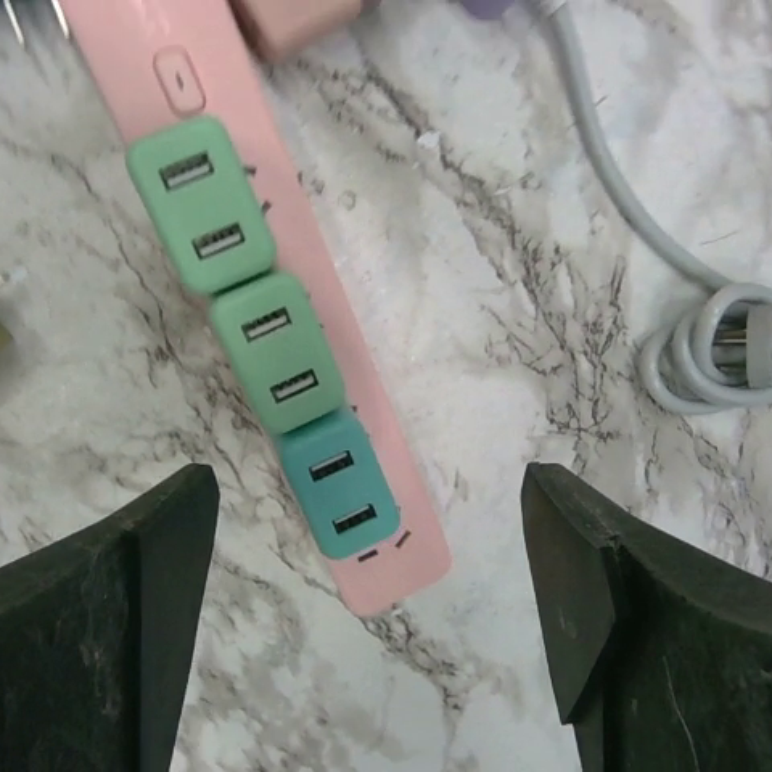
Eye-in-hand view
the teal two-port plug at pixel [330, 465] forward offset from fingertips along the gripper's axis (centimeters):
2.8
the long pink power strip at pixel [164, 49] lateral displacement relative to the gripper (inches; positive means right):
-2.4
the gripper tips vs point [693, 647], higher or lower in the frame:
higher
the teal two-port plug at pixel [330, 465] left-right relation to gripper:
left
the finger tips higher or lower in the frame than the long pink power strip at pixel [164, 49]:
lower
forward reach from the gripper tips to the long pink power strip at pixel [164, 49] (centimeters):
12.3
